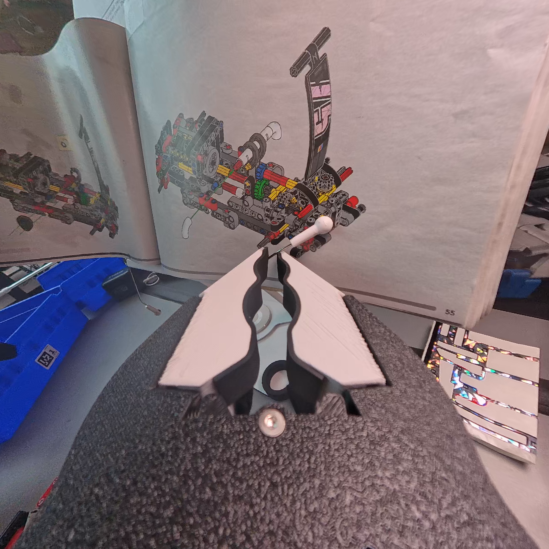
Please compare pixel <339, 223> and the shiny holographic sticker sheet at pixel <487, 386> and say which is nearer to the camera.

Pixel <339, 223>

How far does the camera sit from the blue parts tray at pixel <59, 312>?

Roughly 49.1 cm

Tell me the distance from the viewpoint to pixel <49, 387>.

Roughly 41.3 cm

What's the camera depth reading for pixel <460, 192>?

Roughly 10.3 cm

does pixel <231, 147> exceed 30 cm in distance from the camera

No

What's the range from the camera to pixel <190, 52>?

Roughly 14.9 cm

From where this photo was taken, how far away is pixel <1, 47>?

Roughly 312.4 cm

